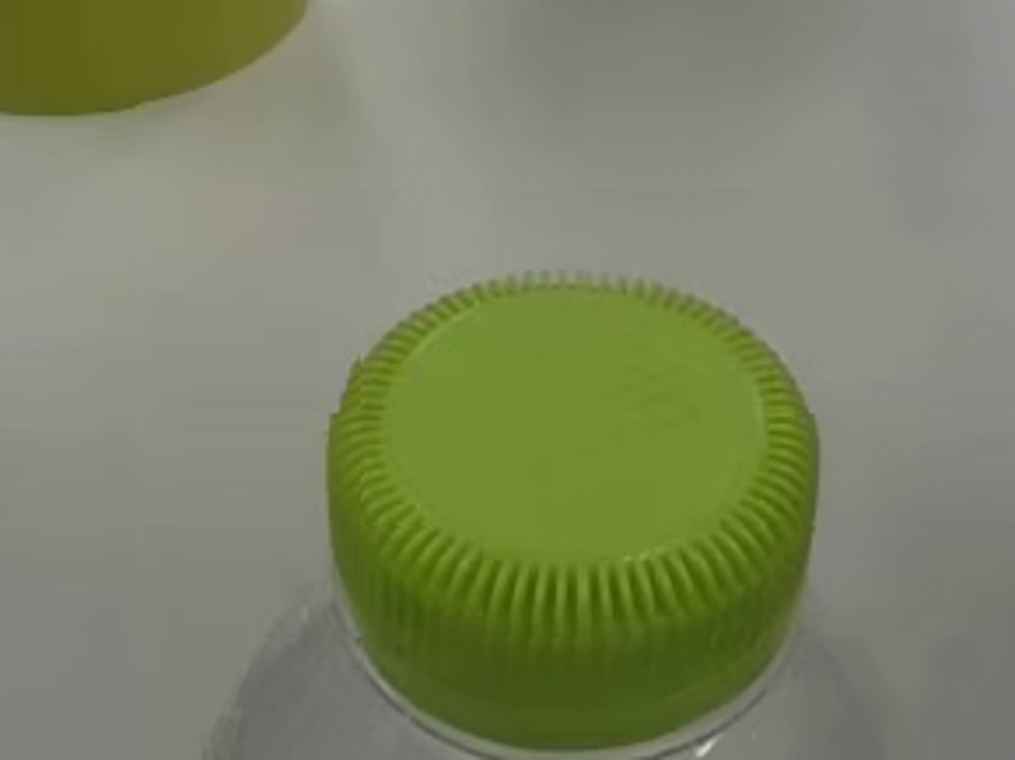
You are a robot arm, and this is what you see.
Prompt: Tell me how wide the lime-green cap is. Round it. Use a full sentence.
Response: From the image, the width of the lime-green cap is estimated at 1 inch.

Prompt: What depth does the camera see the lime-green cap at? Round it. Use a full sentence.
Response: From the viewpoint of this photo, the lime-green cap is 3 inches away.

